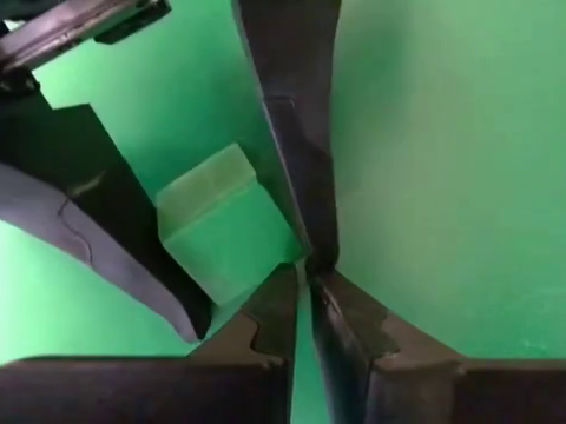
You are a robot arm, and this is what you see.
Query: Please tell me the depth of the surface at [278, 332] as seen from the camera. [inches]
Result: Looks like 2.6 in.
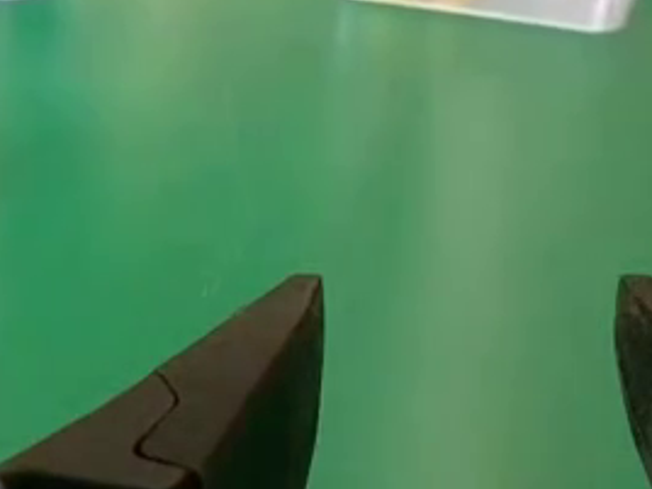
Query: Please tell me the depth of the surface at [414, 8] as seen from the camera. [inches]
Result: Looks like 17.3 in.
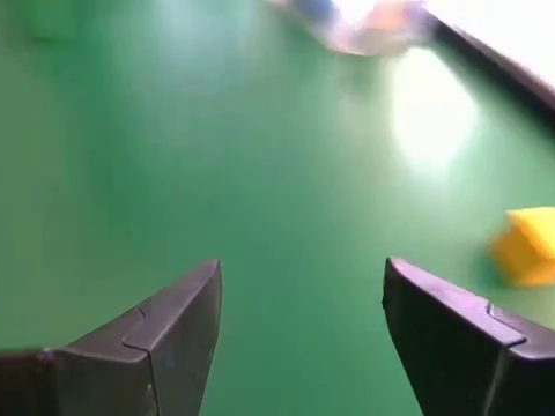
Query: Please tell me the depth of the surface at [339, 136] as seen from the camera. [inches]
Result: Looks like 10.5 in.
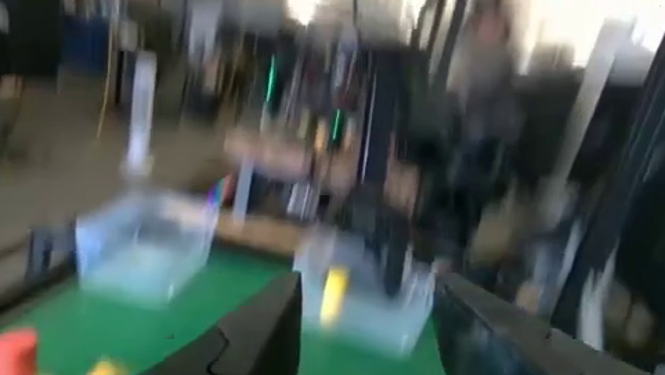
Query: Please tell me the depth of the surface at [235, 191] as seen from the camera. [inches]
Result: Looks like 75.8 in.
